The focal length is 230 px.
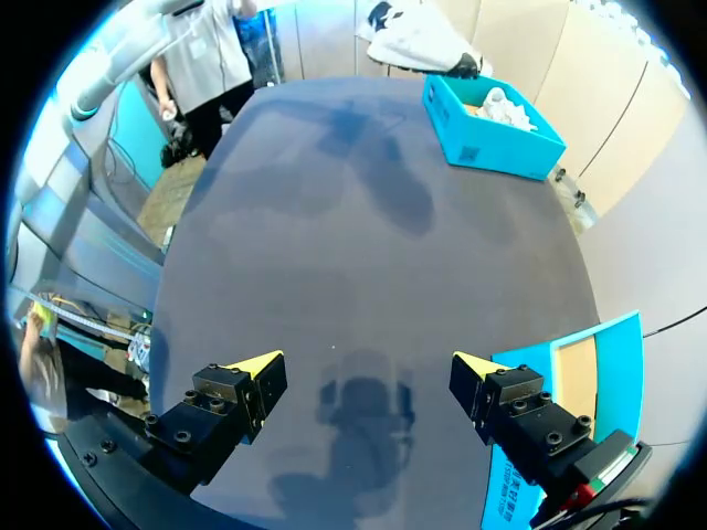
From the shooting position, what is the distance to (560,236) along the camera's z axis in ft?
1.340

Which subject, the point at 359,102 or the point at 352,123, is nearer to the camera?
the point at 352,123

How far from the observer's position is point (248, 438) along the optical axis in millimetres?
62

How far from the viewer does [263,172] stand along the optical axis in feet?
1.501

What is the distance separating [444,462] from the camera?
251 millimetres

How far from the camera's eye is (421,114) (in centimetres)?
56.0

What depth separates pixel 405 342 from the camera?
12.85 inches

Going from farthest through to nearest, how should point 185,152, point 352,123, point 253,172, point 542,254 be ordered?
1. point 185,152
2. point 352,123
3. point 253,172
4. point 542,254

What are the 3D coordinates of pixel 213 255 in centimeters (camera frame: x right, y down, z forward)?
(-30.0, -3.1, 37.7)

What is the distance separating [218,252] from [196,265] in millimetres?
59

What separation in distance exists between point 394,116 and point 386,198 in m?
0.326

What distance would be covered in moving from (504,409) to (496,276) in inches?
14.01

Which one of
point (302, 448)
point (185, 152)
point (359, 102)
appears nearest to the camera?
point (302, 448)

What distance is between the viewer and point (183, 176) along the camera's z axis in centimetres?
154.6

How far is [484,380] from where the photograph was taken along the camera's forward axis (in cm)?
7.9

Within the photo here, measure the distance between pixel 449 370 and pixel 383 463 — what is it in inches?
6.83

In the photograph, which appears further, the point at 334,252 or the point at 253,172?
the point at 253,172

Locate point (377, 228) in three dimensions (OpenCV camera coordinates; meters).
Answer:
(0.014, -0.076, 0.399)

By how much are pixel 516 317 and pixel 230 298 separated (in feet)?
1.617

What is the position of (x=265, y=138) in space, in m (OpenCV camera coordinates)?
(-0.282, -0.363, 0.514)

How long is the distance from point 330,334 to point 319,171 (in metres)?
0.331

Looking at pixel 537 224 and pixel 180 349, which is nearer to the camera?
pixel 180 349

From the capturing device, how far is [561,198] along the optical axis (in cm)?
46.0
